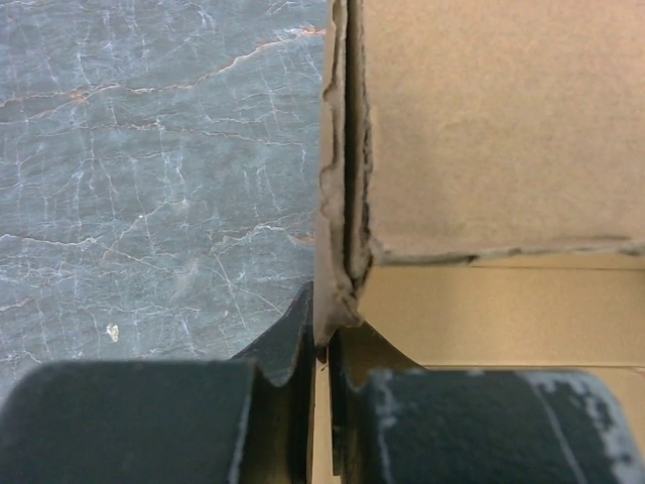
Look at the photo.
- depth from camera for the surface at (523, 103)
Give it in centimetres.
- 8.2cm
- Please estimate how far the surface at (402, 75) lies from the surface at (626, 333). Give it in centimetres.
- 23.5cm
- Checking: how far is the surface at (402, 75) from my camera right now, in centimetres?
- 8.5cm
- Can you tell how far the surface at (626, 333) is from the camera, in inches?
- 9.1in
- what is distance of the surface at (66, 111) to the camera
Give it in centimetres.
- 25.6cm
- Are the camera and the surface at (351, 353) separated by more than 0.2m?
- No
